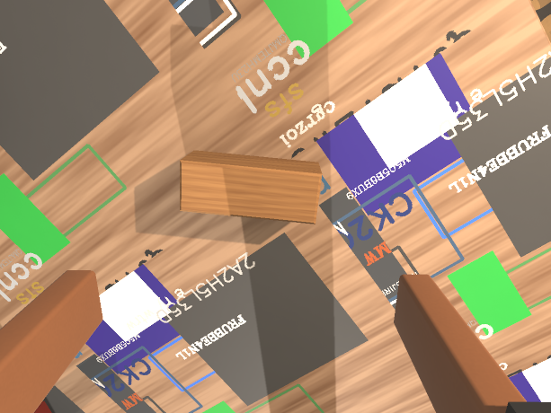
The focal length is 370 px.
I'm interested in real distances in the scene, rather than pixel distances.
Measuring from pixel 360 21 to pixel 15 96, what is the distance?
0.22 meters

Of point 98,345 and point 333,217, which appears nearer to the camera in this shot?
point 333,217

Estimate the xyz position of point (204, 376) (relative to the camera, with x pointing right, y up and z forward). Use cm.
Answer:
(-5.9, -14.2, 30.9)

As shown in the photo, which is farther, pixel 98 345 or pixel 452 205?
pixel 98 345

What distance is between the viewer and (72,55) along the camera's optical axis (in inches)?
9.15

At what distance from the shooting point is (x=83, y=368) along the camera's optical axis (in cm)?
31.2

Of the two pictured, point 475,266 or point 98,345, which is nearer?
point 475,266

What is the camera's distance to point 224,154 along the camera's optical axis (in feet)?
0.79

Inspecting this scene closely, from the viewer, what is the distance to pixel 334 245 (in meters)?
0.27

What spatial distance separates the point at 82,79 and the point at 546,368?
1.304 feet

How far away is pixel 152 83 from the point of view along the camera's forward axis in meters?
0.24

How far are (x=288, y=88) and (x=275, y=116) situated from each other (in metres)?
0.02

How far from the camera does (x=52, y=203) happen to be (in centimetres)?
26.5

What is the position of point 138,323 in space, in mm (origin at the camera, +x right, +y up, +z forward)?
(-108, -93, 295)

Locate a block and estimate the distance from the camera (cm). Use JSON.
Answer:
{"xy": [250, 187], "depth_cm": 21.7}

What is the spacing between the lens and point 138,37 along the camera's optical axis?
227 mm

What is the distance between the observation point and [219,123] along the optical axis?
0.24 metres

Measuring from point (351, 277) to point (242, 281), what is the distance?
0.264ft
